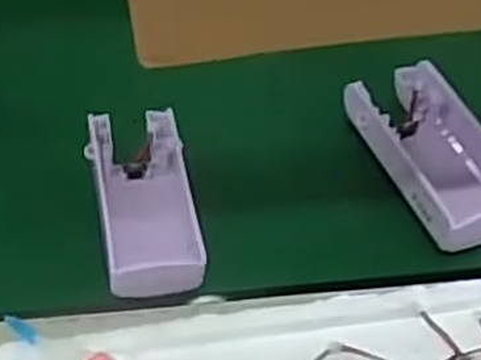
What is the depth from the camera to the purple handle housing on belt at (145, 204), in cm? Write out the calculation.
Edge pixels: (106, 113), (141, 299)
Physical size across the line of sight ≈ 9.2 cm
Size in the image = √((141 - 106)² + (299 - 113)²) = 189 px
Focal length ≈ 890 px
Distance from the camera = focal length × physical size / size in the image = 890 × 9.2 / 189 = 43.3 cm
